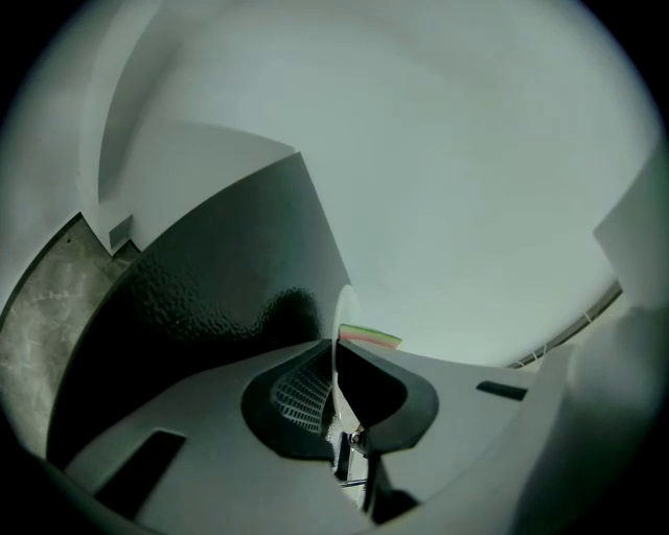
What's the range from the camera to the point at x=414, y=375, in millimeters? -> 57
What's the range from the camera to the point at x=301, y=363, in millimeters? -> 77
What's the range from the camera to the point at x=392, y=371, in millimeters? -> 63
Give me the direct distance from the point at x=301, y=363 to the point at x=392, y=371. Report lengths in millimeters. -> 47
